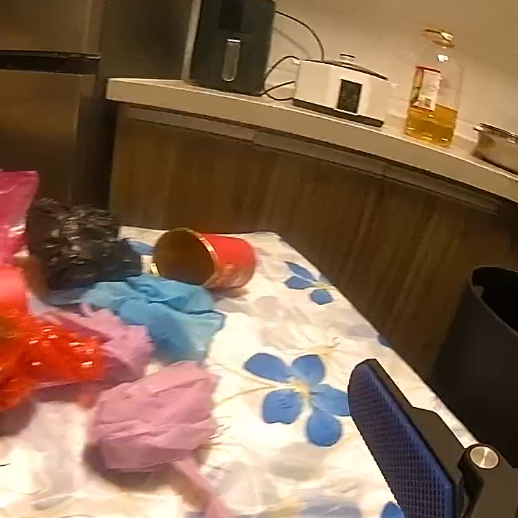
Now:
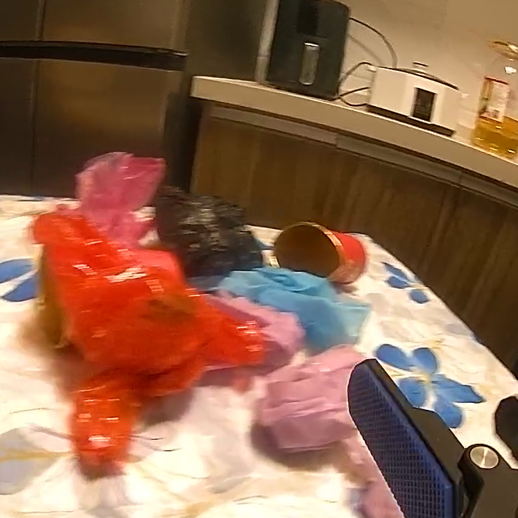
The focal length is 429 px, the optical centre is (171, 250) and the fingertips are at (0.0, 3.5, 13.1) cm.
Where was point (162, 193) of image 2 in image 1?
[35, 206]
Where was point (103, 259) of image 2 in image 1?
out of view
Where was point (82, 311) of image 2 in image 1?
out of view
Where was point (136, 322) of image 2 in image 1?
out of view
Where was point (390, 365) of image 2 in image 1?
[262, 377]
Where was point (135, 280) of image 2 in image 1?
out of view
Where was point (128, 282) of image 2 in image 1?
out of view
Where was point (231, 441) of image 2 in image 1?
[63, 458]
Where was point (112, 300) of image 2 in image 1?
out of view
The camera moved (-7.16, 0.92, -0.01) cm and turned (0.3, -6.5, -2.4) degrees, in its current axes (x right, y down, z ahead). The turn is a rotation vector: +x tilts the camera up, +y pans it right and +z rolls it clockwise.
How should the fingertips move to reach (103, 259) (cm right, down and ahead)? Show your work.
Match in image 1: out of view, so can't triangulate
Estimated depth: about 21.8 cm
Right of the camera = (x - centre x) * depth / focal length = (103 - 171) * 21.8 / 429 = -3.5 cm
Down from the camera = (y - centre y) * depth / focal length = (259 - 250) * 21.8 / 429 = 0.5 cm
Offset = (right, down, depth) - fingertips = (-3.5, 0.5, 21.8) - (0.0, 3.5, 13.1) = (-3.5, -3.0, 8.7) cm
Would closing now pinch that exact spot? no
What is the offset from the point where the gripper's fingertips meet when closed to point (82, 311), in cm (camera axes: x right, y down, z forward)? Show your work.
Match in image 1: out of view, so can't triangulate
Estimated depth: about 20.6 cm
Right of the camera = (x - centre x) * depth / focal length = (82 - 171) * 20.6 / 429 = -4.3 cm
Down from the camera = (y - centre y) * depth / focal length = (311 - 250) * 20.6 / 429 = 2.9 cm
Offset = (right, down, depth) - fingertips = (-4.3, 2.9, 20.6) - (0.0, 3.5, 13.1) = (-4.3, -0.6, 7.5) cm
Would closing now pinch that exact spot? no
